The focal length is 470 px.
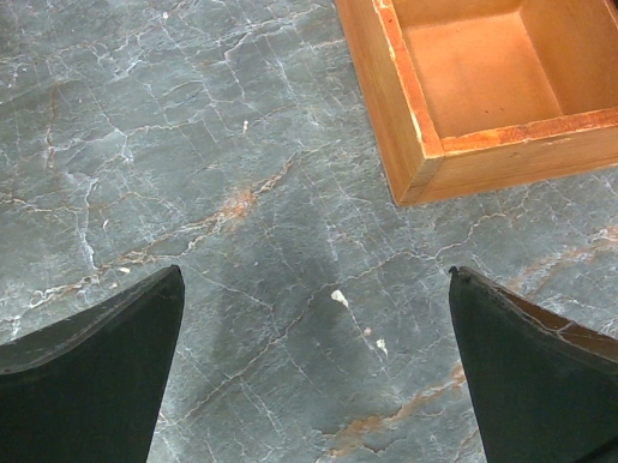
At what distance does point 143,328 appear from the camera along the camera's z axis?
11.5 cm

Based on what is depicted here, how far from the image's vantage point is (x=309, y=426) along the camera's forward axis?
171mm

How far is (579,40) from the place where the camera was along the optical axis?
19.1 cm

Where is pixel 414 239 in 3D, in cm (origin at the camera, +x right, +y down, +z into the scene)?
(4.4, 0.3, 19.4)

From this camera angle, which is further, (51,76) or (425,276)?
(51,76)

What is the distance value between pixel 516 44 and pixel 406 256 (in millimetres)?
121

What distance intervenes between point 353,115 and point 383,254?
0.066m

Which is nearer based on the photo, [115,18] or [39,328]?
[39,328]

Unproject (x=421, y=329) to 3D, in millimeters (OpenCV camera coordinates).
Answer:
(44, 38, 182)

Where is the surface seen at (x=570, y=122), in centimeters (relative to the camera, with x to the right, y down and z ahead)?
(9.0, -3.7, 15.8)

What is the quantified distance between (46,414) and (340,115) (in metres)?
0.168

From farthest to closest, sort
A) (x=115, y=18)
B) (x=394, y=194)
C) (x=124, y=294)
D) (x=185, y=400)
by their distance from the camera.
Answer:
(x=115, y=18), (x=394, y=194), (x=185, y=400), (x=124, y=294)

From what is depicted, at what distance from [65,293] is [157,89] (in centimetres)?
9.6

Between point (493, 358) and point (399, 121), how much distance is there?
0.302 ft

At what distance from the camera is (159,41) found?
0.220m

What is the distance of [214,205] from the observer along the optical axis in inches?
7.71

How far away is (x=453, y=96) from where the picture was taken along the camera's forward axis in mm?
212

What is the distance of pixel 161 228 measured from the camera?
0.192 metres

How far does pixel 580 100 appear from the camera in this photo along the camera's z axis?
198 mm

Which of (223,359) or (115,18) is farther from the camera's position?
(115,18)

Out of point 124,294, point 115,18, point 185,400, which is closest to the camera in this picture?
point 124,294

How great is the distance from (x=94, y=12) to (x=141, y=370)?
18.7 cm

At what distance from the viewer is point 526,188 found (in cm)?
20.2
